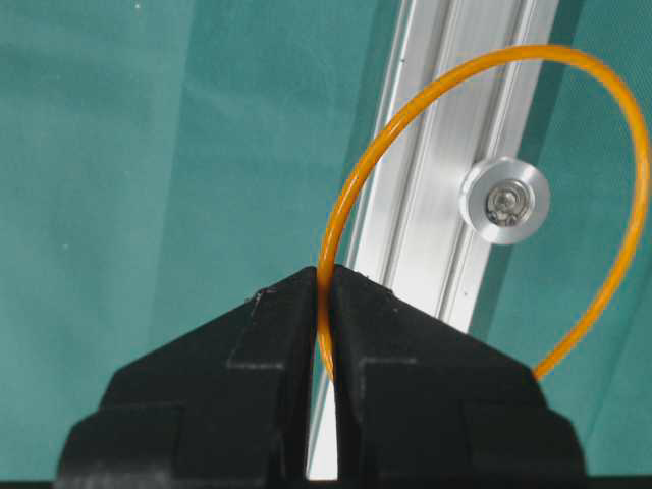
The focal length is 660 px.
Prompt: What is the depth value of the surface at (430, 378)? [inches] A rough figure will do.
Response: About 3 in.

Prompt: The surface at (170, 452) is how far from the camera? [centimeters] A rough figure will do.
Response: About 7 cm.

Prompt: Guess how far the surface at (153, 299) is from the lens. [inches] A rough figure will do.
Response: About 13 in.

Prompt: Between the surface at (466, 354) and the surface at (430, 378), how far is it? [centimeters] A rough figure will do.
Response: About 1 cm.

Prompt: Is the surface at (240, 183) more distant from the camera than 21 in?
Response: No.

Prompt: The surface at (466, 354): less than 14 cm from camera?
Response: Yes.

